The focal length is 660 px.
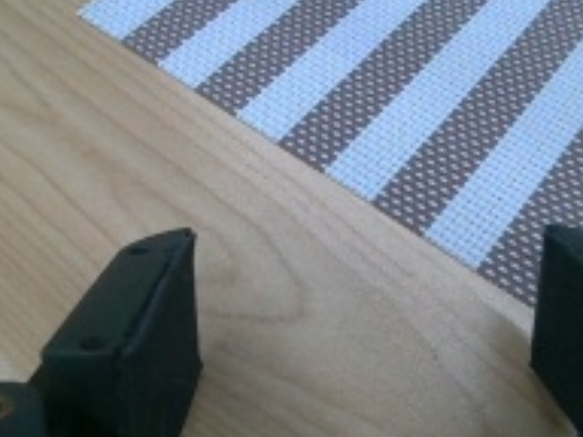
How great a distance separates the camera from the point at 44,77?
140mm

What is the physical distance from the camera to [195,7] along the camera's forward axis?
15.0cm

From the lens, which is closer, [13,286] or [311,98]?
[13,286]

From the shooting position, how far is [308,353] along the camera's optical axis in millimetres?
107

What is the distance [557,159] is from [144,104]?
0.270 feet

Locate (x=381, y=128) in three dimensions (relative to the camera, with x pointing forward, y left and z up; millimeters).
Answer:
(130, -18, 18)

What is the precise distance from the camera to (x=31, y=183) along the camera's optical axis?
126 mm

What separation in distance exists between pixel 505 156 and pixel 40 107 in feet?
0.31

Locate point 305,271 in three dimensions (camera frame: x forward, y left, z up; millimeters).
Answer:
(115, -3, -9)

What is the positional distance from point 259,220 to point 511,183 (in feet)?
0.16

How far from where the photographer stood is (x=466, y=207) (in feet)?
0.39

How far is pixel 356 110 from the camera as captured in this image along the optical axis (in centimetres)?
13.3

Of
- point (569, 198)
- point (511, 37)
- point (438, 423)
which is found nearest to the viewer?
point (438, 423)

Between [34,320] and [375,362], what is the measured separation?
0.186 ft

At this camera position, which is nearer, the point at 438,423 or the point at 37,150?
the point at 438,423

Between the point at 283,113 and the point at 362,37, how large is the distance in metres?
0.03

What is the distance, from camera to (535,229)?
117mm

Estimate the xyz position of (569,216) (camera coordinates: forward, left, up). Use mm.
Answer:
(118, -51, 0)

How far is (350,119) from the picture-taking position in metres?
0.13

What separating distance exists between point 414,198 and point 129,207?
5.3 cm

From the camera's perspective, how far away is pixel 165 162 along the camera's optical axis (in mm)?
128

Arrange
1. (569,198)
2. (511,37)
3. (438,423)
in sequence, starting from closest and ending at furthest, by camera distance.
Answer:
(438,423) < (569,198) < (511,37)
